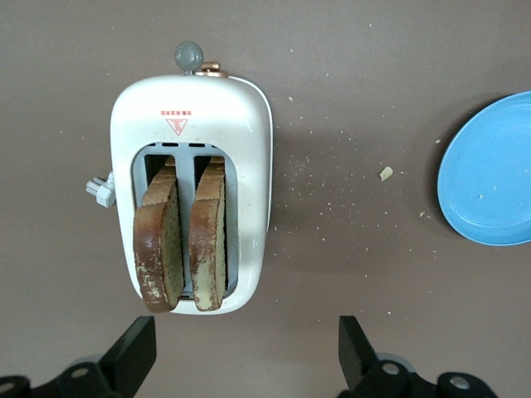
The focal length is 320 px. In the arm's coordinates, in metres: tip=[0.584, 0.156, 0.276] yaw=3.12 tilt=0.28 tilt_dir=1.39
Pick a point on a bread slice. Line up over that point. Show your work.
Bread slice: pixel (207, 215)
Spot straight below the gripper: (262, 220)
Gap right in the image: about -0.034 m
Gap up in the image: about 0.029 m
Image right, in the arm's axes = (cos(yaw), sin(yaw)) = (cos(3.12), sin(3.12)) = (-1.000, 0.022)
Image up, in the arm's axes = (-sin(yaw), cos(yaw)) = (-0.022, -1.000)
Move = gap right * image right + gap up * image up = -0.034 * (-1.000, 0.022) + 0.029 * (-0.022, -1.000) = (0.033, -0.030) m
Target = tip + move = (0.584, 0.156) + (0.033, -0.030) = (0.617, 0.126) m
Length of the move = sqrt(0.033^2 + (-0.030)^2) = 0.045 m
Already lined up (within 0.02 m)? 0.045 >= 0.02, so no
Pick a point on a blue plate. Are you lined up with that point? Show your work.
Blue plate: pixel (484, 184)
Spot straight below the gripper: (262, 220)
Gap right in the image: about 0.283 m
Gap up in the image: about -0.017 m (as if seen from straight overhead; perspective puts the point's pixel above the landing spot)
Image right, in the arm's axes = (cos(yaw), sin(yaw)) = (cos(3.12), sin(3.12)) = (-1.000, 0.022)
Image up, in the arm's axes = (-sin(yaw), cos(yaw)) = (-0.022, -1.000)
Move = gap right * image right + gap up * image up = 0.283 * (-1.000, 0.022) + (-0.017) * (-0.022, -1.000) = (-0.283, 0.023) m
Target = tip + move = (0.584, 0.156) + (-0.283, 0.023) = (0.301, 0.179) m
Length of the move = sqrt((-0.283)^2 + 0.023^2) = 0.284 m
Lined up (within 0.02 m)? 0.284 >= 0.02, so no
